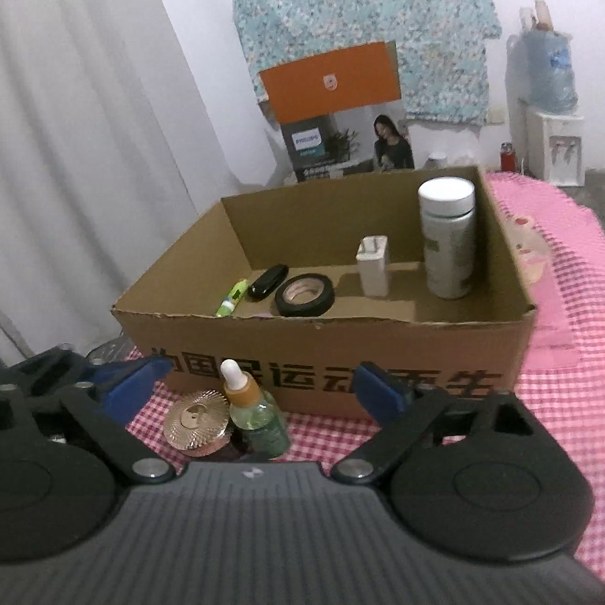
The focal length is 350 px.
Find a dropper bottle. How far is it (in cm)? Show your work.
Pixel: (254, 412)
Edge pixels: (232, 421), (271, 395)
Apparent span = √((271 - 232)² + (421 - 395)²) = 47 px
Real span ≈ 3.2 cm
Distance from the camera = focal length × real span / apparent span = 350 × 3.2 / 47 = 23.8 cm
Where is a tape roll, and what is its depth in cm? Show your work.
Pixel: (306, 295)
Edge pixels: (275, 295), (334, 295)
Apparent span = 334 - 275 = 59 px
Real span ≈ 6.7 cm
Distance from the camera = focal length × real span / apparent span = 350 × 6.7 / 59 = 39.7 cm
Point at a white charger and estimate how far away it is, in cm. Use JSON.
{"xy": [373, 259], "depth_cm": 33.6}
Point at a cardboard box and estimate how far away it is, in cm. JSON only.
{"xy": [466, 345], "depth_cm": 15.9}
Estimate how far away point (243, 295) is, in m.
0.446
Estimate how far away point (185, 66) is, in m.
1.255
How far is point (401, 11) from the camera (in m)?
1.185
